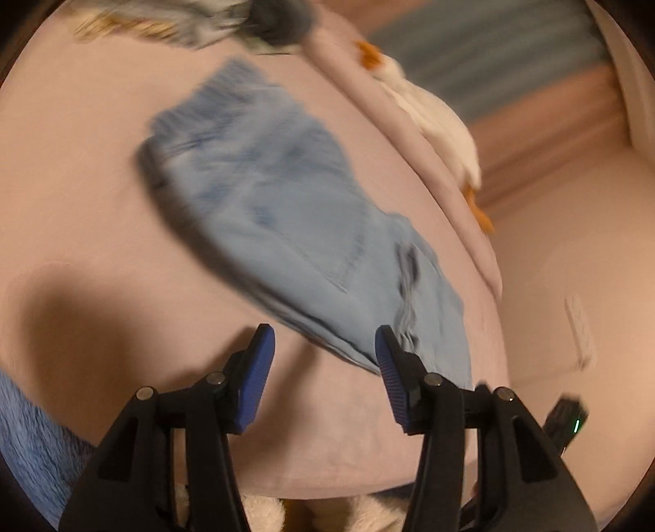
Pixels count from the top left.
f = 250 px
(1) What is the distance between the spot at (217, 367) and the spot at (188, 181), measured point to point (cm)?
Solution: 9.0
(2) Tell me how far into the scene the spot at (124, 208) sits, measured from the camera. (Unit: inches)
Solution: 3.6
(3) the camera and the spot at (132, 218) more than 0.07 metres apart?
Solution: yes
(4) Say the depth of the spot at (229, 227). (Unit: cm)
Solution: 11.6
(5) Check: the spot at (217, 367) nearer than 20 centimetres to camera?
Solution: yes
